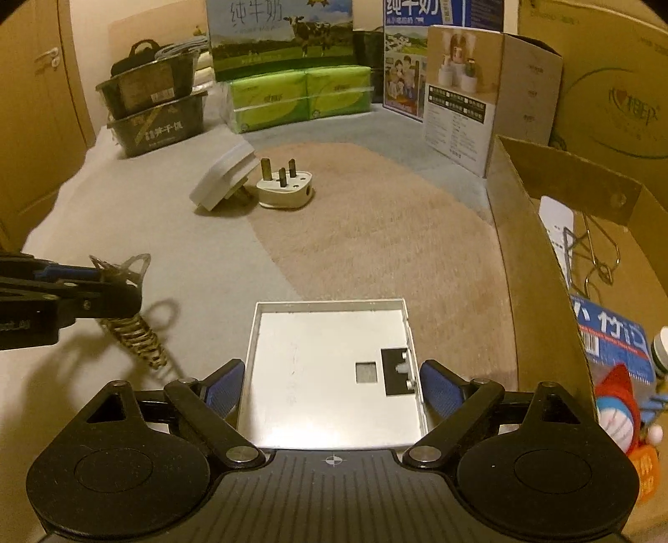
Prompt: Estimate the camera's range to the white square cover plate located at x=326, y=355.
A) 0.066m B) 0.145m
Response: B

Prompt: Estimate the camera's range to point x=251, y=295.
A) 0.400m B) 0.051m C) 0.101m D) 0.201m
Response: D

Prompt: Estimate the camera's range to the open cardboard box located at x=534, y=271.
A) 0.068m B) 0.145m
Response: B

